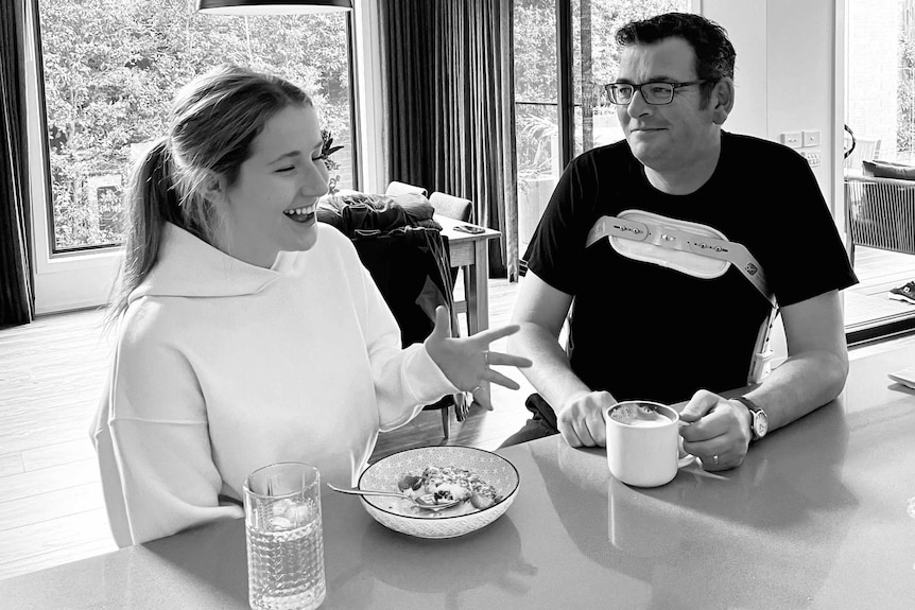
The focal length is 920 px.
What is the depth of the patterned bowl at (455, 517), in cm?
120.5
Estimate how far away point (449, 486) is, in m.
1.20
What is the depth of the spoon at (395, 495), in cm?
115.8
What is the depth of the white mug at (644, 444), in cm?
124.3
